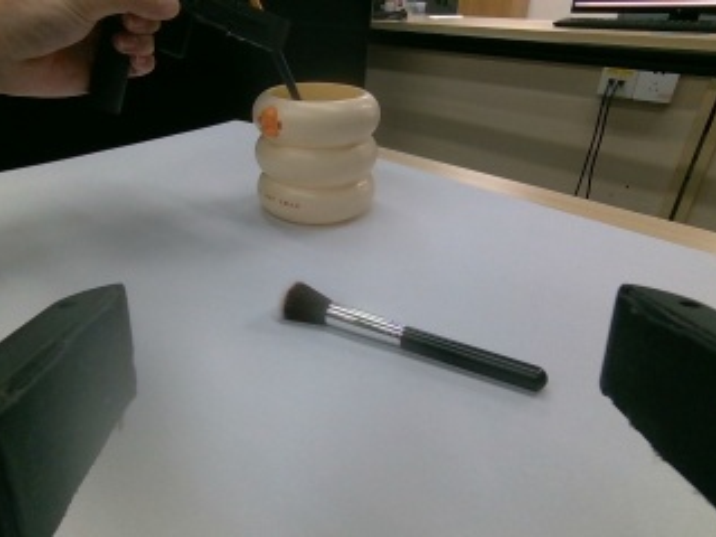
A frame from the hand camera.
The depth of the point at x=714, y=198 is 52 in.
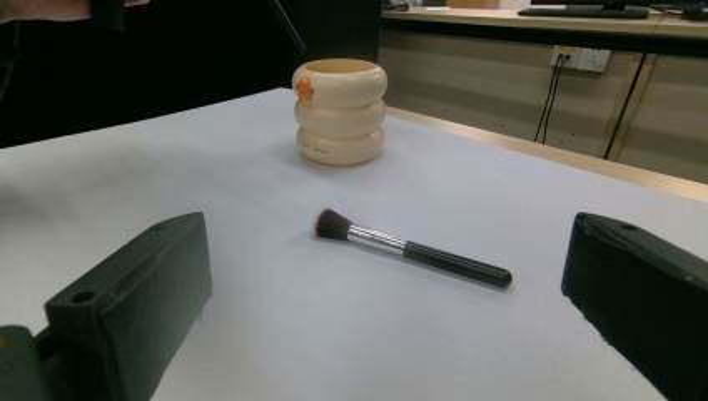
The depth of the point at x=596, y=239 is 3 in.
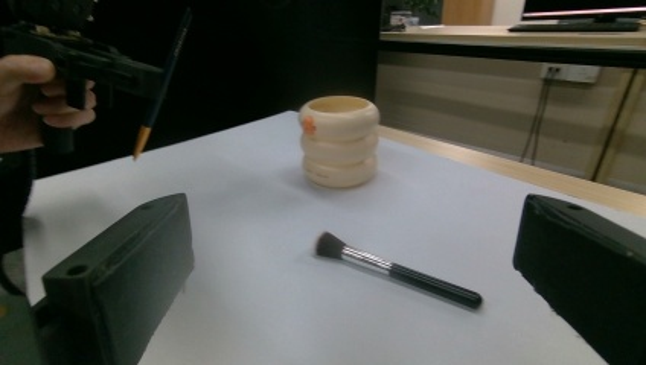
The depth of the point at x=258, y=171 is 19 in.
